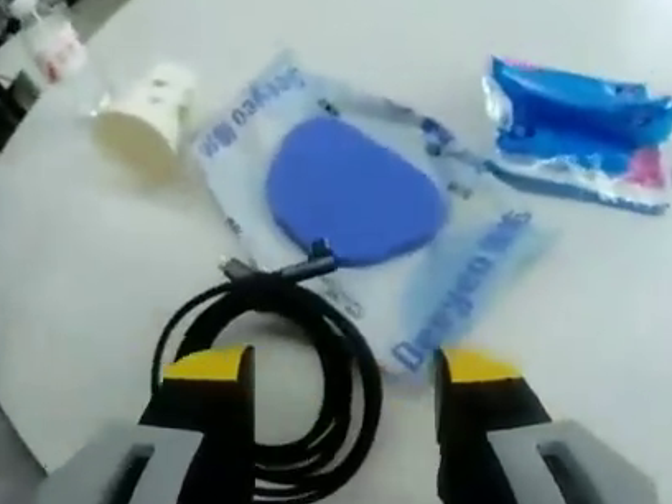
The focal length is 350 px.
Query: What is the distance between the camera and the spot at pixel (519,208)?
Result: 15.7 cm
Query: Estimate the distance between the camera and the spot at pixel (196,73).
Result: 28.5 cm
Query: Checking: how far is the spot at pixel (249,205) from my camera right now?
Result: 19.5 cm
